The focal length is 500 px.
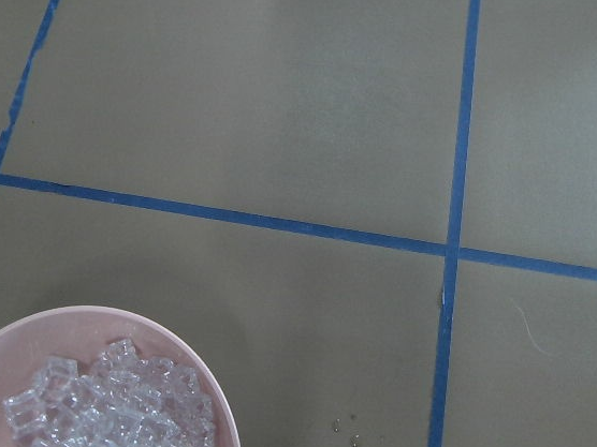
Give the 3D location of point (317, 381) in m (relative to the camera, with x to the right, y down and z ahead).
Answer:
(0.014, 0.122, 0.389)

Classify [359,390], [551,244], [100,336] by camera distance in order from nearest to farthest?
[100,336] < [359,390] < [551,244]

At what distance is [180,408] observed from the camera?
0.35 m

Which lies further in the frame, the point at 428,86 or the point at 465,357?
the point at 428,86

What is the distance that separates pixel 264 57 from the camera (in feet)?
1.51

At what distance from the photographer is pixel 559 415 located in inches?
15.08

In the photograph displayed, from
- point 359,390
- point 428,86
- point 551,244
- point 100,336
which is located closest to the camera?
point 100,336

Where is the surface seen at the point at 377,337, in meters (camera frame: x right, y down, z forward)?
(0.062, 0.090, 0.397)

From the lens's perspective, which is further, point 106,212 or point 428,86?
point 428,86

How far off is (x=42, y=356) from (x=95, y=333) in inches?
1.75

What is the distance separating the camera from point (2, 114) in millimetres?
446

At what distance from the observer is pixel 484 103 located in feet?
1.47

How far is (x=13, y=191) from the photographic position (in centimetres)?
42.8

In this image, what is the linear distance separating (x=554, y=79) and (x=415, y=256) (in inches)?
8.33

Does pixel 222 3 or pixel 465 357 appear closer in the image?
pixel 465 357

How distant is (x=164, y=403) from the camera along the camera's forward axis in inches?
13.79

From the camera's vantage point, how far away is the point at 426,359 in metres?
0.39

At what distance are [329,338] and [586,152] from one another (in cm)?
27.4

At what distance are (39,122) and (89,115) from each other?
0.153 feet

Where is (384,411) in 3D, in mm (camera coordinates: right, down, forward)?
(66, 143, 384)

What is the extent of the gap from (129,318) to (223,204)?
143 millimetres

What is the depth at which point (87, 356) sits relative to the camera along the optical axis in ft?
1.19

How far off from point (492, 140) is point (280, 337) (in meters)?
0.25
